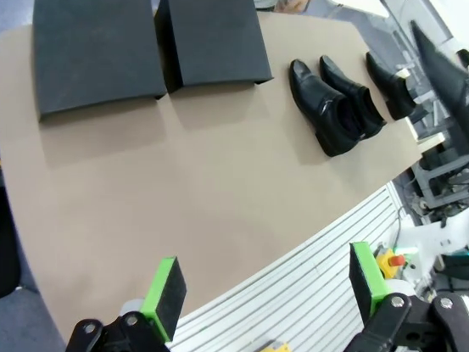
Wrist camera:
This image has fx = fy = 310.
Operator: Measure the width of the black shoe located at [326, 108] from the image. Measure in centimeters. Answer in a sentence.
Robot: A grasp on the black shoe located at [326, 108] requires a jaw opening of about 10.5 centimeters.
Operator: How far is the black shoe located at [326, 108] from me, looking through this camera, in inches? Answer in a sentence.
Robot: The distance from the camera to the black shoe located at [326, 108] is 27.4 inches.
